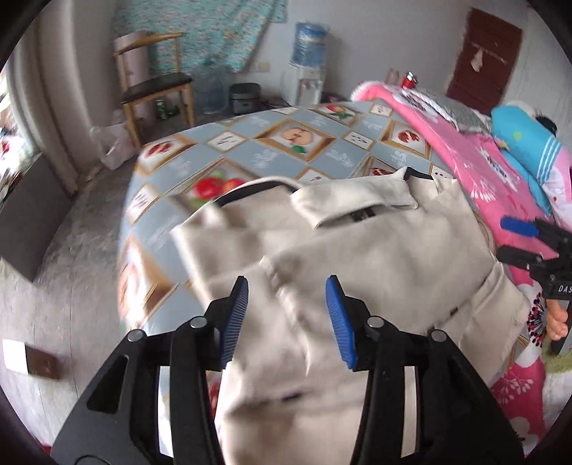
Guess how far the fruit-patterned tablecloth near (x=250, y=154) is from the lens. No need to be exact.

38 cm

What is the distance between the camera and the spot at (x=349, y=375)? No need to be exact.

17 cm

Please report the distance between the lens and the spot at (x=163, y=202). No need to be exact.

29 cm

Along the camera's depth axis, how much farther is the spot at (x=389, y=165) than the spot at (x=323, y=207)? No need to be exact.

14 cm

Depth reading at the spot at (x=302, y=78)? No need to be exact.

146 cm

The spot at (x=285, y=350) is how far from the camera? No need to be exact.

17 cm

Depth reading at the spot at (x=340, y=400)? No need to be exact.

16 cm

